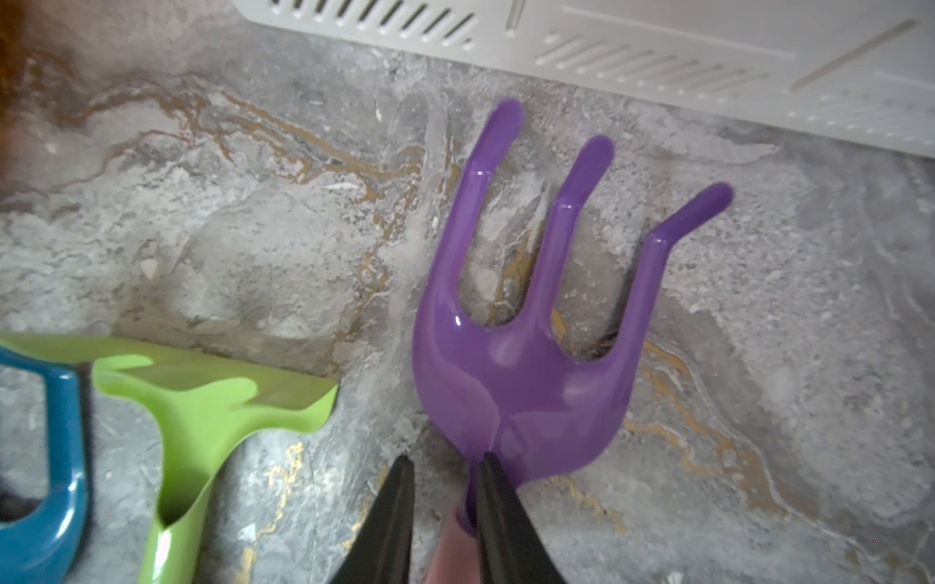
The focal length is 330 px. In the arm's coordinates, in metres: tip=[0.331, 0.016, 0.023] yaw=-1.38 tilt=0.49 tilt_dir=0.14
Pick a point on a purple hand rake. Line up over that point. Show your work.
Purple hand rake: pixel (510, 384)
Going straight down, the gripper lands at: (449, 449)
Gap right in the picture ≈ 0.019 m
Gap up in the picture ≈ 0.023 m
Picture right, in the arm's axes = (cos(yaw), sin(yaw)) = (cos(-1.38), sin(-1.38)) = (0.190, -0.982)
Picture up, in the arm's axes = (-sin(yaw), cos(yaw)) = (0.982, 0.190)
Move = gap right × picture right + gap up × picture up = 0.019 × (0.190, -0.982) + 0.023 × (0.982, 0.190) = (0.026, -0.014) m
Goal = tip + move = (0.331, 0.016) + (0.026, -0.014) = (0.357, 0.002) m
Distance to move = √(0.026² + (-0.014)²) = 0.030 m
Lined up before moving (within 0.02 m)? 0.030 ≥ 0.02, so no
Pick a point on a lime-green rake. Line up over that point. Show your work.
Lime-green rake: pixel (202, 398)
Going straight down, the gripper lands at: (449, 449)
Gap right in the picture ≈ -0.073 m
Gap up in the picture ≈ 0.020 m
Picture right, in the arm's axes = (cos(yaw), sin(yaw)) = (cos(-1.38), sin(-1.38)) = (0.190, -0.982)
Picture up, in the arm's axes = (-sin(yaw), cos(yaw)) = (0.982, 0.190)
Move = gap right × picture right + gap up × picture up = -0.073 × (0.190, -0.982) + 0.020 × (0.982, 0.190) = (0.006, 0.075) m
Goal = tip + move = (0.331, 0.016) + (0.006, 0.075) = (0.337, 0.091) m
Distance to move = √(0.006² + 0.075²) = 0.075 m
Lined up before moving (within 0.02 m)? 0.075 ≥ 0.02, so no
